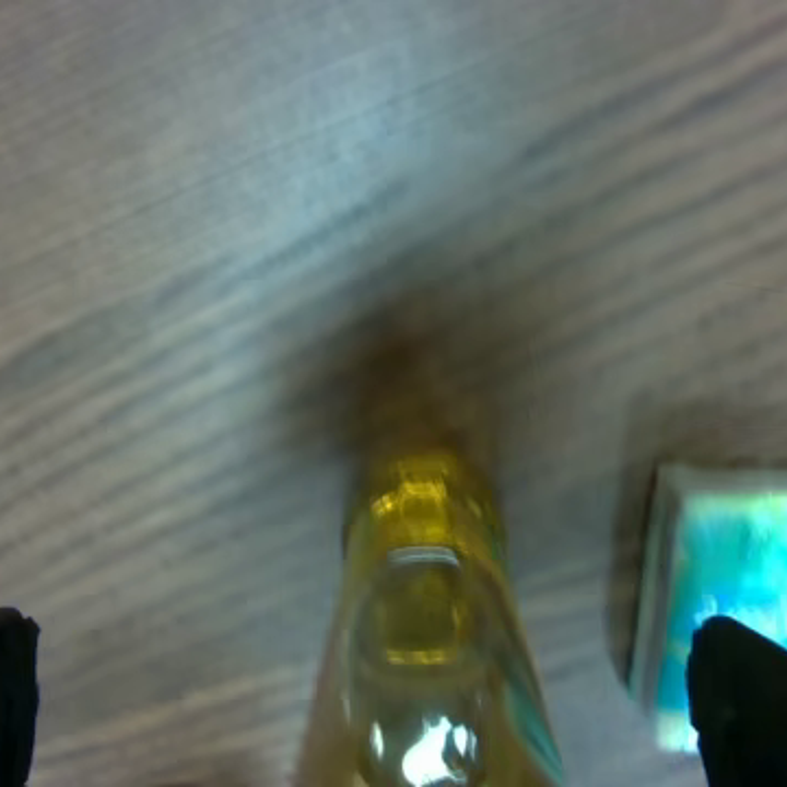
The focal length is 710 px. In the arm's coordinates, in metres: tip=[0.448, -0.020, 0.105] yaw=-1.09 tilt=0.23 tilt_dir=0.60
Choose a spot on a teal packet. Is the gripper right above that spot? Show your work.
Teal packet: pixel (764, 545)
Spot straight below the gripper: (392, 438)
Offset right in the image ≈ 0.094 m
Offset up in the image ≈ -0.019 m
Image right, in the arm's axes = (cos(yaw), sin(yaw)) = (cos(-1.09), sin(-1.09)) = (0.462, -0.887)
Image up, in the arm's axes = (-sin(yaw), cos(yaw)) = (0.887, 0.462)
Move = offset right × image right + offset up × image up = 0.094 × (0.462, -0.887) + (-0.019) × (0.887, 0.462) = (0.027, -0.092) m
Target = tip + move = (0.448, -0.020) + (0.027, -0.092) = (0.475, -0.112) m
Length of the move = √(0.027² + (-0.092)²) = 0.096 m
Lined up (within 0.02 m)? 0.096 ≥ 0.02, so no
